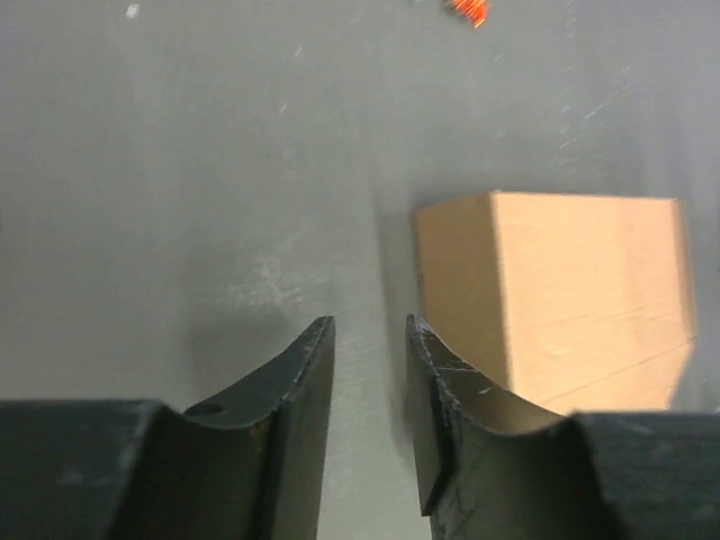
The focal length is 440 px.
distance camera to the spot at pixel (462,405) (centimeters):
8
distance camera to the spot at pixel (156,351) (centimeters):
15
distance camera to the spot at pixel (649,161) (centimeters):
37
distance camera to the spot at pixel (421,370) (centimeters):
10
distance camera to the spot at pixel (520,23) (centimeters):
28
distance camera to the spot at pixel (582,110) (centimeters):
31
